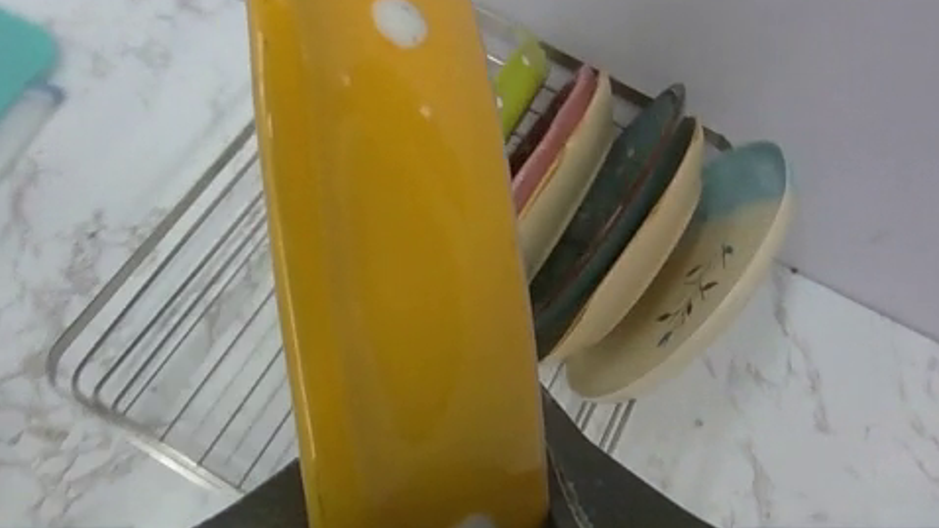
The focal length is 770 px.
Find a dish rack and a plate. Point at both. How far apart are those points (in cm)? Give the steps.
Dish rack: pixel (171, 354), depth ≈ 54.9 cm
Plate: pixel (718, 264), depth ≈ 45.9 cm
Difference in the image plane ≈ 36.7 cm
Depth difference = 54.9 - 45.9 = 9.0 cm
Distance = √(difference in the image plane² + depth difference²) = √(36.7² + 9.0²) = 37.8 cm
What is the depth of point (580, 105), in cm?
45.7
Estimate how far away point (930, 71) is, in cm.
47.5
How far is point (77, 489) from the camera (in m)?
0.499
